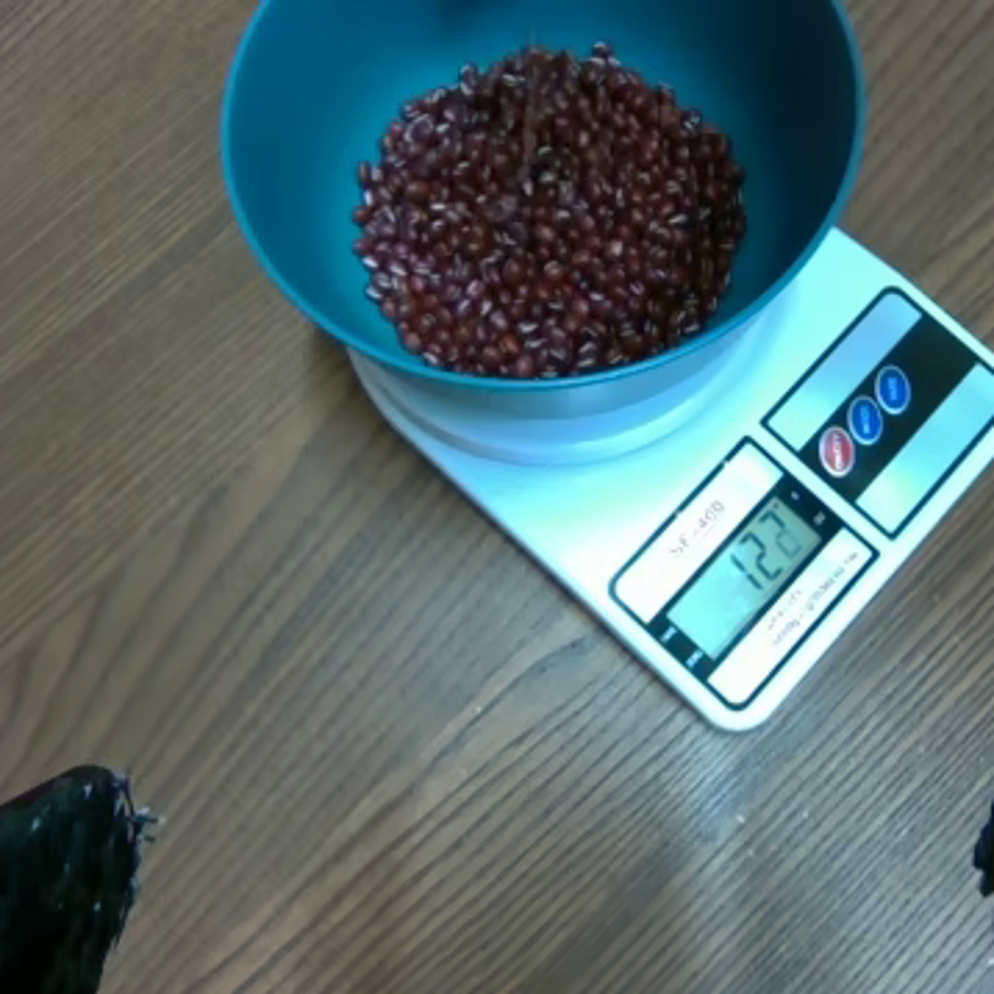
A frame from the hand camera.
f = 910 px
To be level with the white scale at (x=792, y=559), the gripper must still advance 17.2cm.
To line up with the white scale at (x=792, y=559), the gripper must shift right.
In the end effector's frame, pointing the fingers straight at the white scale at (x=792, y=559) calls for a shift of 6.8cm right and 6.6cm down.
